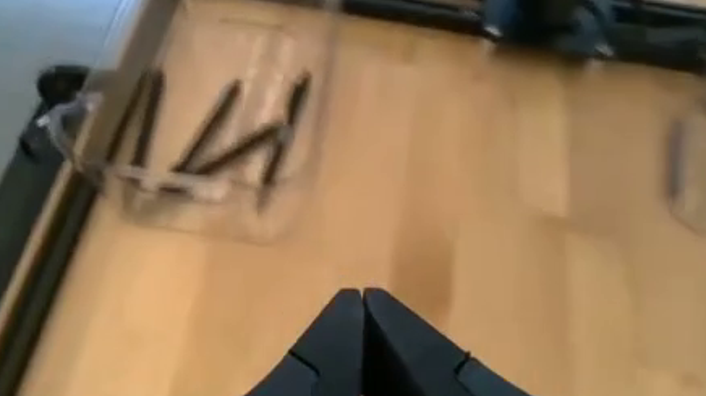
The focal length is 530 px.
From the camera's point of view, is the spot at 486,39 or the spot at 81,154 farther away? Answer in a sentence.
When the spot at 81,154 and the spot at 486,39 are compared by camera distance, the farther is the spot at 486,39.
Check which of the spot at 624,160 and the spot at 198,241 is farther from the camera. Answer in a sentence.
Of the spot at 624,160 and the spot at 198,241, the camera is farther from the spot at 624,160.
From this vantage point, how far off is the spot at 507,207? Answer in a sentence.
The spot at 507,207 has a depth from the camera of 452 millimetres.
